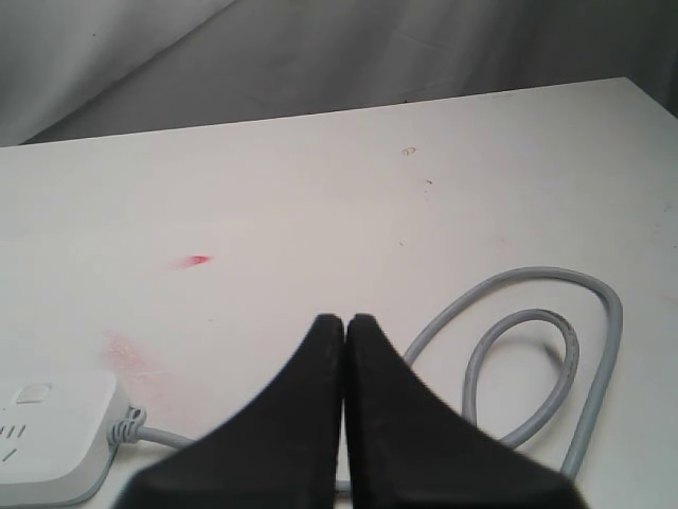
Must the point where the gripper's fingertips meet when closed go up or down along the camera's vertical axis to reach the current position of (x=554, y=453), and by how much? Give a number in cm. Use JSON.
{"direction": "down", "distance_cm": 8.6}

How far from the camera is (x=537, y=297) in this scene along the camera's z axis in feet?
1.22

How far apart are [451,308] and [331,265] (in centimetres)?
10.7

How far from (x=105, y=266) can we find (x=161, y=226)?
65 millimetres

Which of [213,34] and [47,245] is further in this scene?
[213,34]

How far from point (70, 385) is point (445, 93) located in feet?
2.76

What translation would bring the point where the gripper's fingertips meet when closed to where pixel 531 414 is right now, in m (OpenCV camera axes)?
(0.109, 0.072, 0.181)

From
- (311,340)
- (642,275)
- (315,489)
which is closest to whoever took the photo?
(315,489)

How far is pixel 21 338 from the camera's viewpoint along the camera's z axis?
39.6 centimetres

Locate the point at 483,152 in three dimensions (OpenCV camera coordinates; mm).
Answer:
(152, -81, 547)

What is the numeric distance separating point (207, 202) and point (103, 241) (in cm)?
10.3

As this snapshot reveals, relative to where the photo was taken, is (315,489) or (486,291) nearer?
(315,489)

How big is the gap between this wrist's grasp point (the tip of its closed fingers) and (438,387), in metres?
0.22

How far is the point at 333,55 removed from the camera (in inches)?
37.85

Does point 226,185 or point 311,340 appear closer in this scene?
point 311,340

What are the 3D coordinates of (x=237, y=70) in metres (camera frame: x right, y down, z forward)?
(-0.184, -0.292, 0.962)

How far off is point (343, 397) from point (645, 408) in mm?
264

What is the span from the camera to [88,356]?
1.226 feet

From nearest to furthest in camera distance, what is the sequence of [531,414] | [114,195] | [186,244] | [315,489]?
[315,489], [531,414], [186,244], [114,195]

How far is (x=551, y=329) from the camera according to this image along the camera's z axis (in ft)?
1.14

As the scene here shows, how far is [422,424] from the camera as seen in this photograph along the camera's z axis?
0.07m

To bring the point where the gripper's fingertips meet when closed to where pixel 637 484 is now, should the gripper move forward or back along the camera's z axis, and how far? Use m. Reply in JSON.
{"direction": "forward", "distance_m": 0.142}

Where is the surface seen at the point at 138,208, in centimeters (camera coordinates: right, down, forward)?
(-20.3, -2.2, 53.4)

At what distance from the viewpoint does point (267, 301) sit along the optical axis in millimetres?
399

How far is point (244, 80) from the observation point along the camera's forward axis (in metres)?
0.97

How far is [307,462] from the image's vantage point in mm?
59
